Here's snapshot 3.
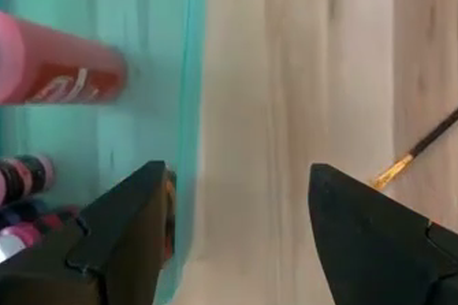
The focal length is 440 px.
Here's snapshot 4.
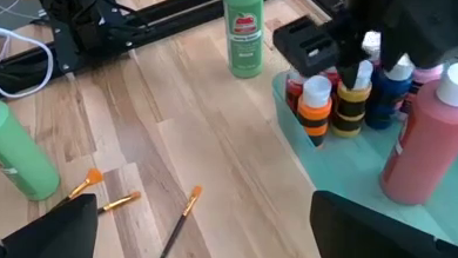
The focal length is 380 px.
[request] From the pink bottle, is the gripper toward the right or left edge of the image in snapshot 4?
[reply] left
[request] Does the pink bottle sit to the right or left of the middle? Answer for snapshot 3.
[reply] left
